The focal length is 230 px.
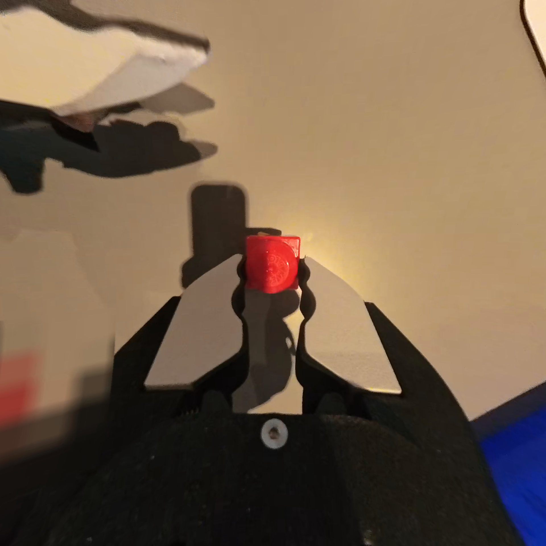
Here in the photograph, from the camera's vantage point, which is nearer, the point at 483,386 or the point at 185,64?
the point at 185,64

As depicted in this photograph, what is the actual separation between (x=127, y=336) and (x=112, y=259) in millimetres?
73

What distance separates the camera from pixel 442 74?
201 mm

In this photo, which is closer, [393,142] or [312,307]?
[312,307]

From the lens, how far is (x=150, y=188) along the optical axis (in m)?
0.204

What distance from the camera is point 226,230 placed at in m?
0.210

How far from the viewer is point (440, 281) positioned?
22.1cm

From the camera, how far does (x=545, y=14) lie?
0.195 meters

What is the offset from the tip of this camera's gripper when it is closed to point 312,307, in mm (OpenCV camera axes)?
(16, 24, -53)

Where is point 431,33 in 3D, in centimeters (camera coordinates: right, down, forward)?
(13.7, -20.7, 19.8)

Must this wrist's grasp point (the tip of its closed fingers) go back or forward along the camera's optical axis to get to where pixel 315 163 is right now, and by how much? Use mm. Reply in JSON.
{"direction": "forward", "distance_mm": 63}

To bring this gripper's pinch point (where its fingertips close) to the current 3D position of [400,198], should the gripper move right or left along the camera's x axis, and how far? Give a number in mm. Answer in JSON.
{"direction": "right", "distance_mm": 119}

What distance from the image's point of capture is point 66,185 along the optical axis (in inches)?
7.90

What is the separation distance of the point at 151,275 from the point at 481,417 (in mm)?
361

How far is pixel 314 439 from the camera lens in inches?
1.87

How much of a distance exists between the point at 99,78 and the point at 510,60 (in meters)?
0.320

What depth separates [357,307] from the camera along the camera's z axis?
87 mm

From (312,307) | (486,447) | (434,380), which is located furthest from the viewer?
(486,447)

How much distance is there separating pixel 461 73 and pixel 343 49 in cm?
10.7

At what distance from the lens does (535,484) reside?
18.9 cm

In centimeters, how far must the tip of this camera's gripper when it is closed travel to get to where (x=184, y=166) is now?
12.9

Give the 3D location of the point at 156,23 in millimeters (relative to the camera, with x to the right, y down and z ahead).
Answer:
(-97, -207, 190)

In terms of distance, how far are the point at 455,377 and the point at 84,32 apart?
13.34 inches

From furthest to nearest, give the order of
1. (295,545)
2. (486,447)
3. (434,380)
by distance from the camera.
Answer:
(486,447) → (434,380) → (295,545)

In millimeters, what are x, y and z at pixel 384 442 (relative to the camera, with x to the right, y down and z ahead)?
(23, 35, 47)

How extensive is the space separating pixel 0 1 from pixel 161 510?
4.96 inches
